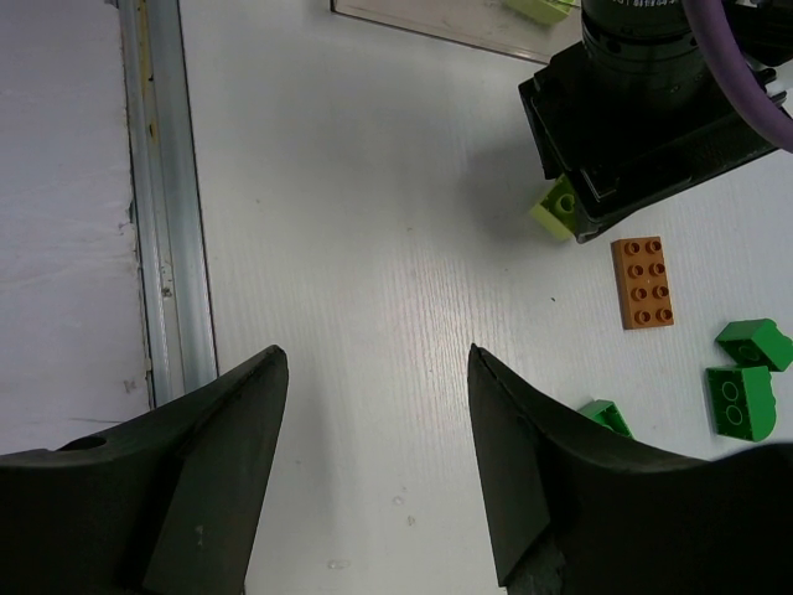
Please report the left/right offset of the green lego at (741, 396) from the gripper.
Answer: Looks like 23 cm to the right.
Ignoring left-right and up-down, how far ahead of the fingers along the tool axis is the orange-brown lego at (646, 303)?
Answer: Something like 13 cm.
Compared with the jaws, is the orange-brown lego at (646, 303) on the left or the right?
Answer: Right, that's it.
